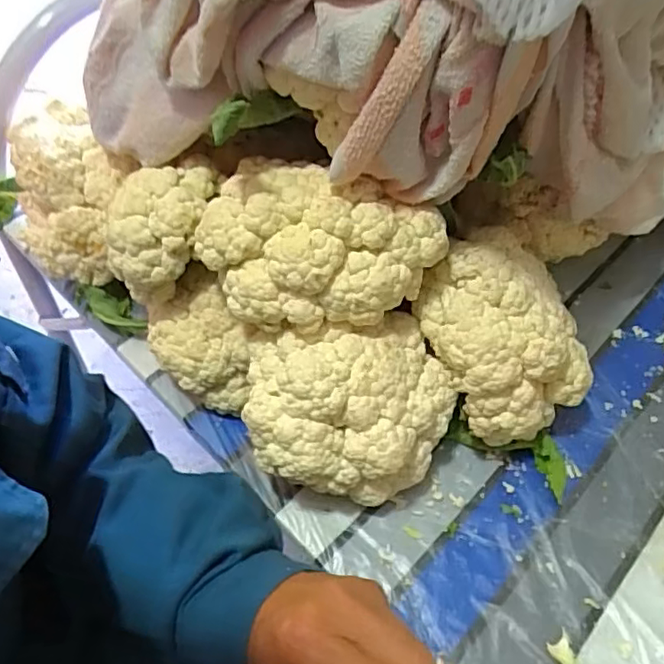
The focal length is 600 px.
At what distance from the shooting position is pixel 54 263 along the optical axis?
1.782 ft

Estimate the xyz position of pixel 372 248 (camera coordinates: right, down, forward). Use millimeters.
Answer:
(27, -56, 406)

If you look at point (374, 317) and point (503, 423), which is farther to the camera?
point (503, 423)

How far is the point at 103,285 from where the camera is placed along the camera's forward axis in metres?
0.552

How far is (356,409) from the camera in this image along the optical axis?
419 millimetres

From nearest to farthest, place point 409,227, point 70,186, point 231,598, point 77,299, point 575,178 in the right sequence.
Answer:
1. point 231,598
2. point 409,227
3. point 575,178
4. point 70,186
5. point 77,299

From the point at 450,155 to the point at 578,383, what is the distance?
0.695 feet

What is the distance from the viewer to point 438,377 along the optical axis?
1.526 feet

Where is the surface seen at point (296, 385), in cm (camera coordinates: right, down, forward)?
(-2.4, 3.6, 40.9)

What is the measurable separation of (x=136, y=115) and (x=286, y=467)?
11.22 inches

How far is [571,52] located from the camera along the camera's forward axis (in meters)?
0.376

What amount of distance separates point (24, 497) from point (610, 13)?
0.413m

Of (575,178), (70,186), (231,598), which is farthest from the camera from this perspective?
(70,186)

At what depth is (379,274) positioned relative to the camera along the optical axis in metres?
0.404

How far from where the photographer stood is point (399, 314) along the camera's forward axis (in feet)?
1.531

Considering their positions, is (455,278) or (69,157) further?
(69,157)

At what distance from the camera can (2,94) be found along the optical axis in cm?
58.8

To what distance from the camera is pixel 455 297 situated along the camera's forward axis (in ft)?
1.484

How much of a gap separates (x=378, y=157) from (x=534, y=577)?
1.083 feet

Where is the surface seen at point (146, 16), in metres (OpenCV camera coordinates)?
(-0.118, -0.200, 0.380)

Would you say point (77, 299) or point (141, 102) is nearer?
point (141, 102)

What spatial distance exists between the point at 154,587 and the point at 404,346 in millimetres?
234

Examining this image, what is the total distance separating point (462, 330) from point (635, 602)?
239 millimetres
